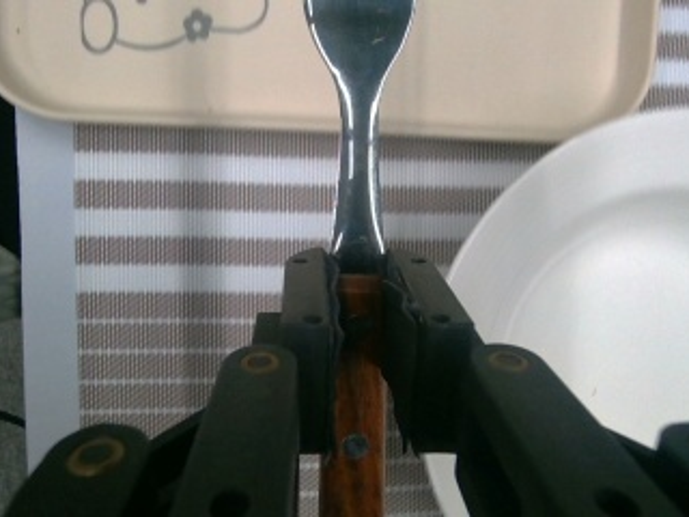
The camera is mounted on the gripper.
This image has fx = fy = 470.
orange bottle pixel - no orange bottle in view
